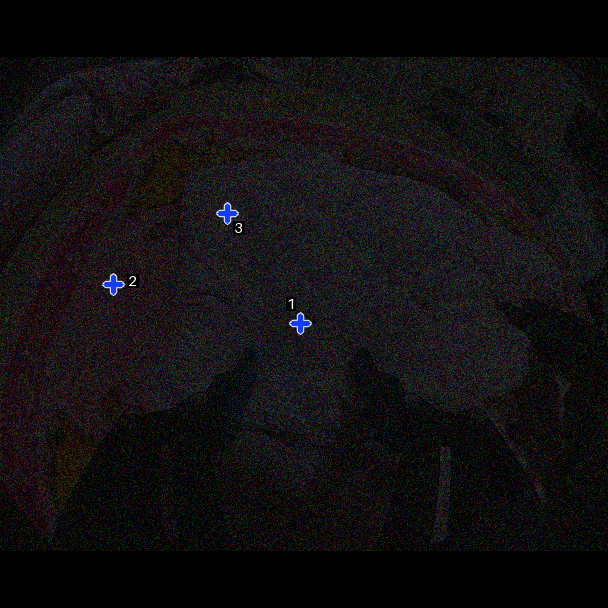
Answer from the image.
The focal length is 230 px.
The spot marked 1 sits 11.6 centimeters from the camera.
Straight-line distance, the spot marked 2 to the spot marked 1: 18.0 centimeters.
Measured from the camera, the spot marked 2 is 16.2 centimeters away.
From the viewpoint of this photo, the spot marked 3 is 13.4 centimeters away.
